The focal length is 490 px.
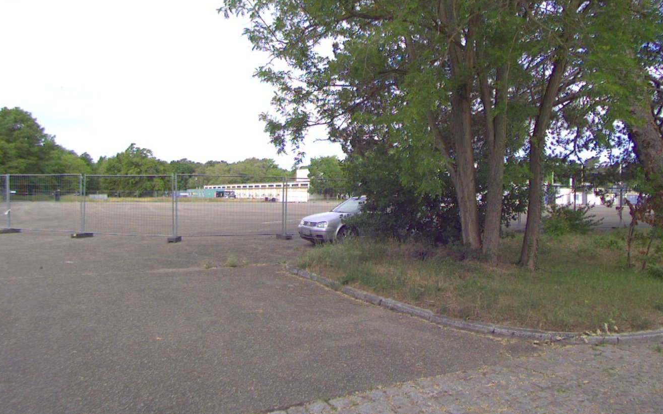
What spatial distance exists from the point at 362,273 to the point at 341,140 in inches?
404

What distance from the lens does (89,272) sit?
8.75 m

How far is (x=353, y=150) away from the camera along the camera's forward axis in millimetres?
17745

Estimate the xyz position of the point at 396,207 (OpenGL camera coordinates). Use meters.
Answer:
(1.56, 0.00, -11.93)

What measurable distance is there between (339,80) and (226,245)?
508cm

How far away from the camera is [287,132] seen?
12.0 meters

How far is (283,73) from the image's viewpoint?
10005 mm

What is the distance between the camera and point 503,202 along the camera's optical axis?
10612 millimetres

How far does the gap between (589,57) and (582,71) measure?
386 mm

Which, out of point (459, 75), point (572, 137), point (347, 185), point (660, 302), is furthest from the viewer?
point (572, 137)

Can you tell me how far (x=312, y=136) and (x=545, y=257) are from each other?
5.73m

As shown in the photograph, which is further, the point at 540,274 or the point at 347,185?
the point at 347,185

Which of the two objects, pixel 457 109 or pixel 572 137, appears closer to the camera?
pixel 457 109

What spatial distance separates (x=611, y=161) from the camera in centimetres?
1967

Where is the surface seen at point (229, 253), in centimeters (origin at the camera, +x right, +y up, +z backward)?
(-229, -100, -1111)

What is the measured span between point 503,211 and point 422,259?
249 centimetres

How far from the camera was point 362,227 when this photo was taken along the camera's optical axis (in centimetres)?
1140

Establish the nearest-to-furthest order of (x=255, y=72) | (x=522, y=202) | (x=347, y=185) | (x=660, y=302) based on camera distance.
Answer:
1. (x=660, y=302)
2. (x=255, y=72)
3. (x=522, y=202)
4. (x=347, y=185)

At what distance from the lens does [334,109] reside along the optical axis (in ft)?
40.1

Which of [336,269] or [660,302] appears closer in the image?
[660,302]

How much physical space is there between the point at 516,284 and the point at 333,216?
7.03 metres

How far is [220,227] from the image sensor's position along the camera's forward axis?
62.4 ft

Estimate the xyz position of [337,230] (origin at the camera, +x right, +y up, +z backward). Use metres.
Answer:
(0.12, -0.52, -11.38)
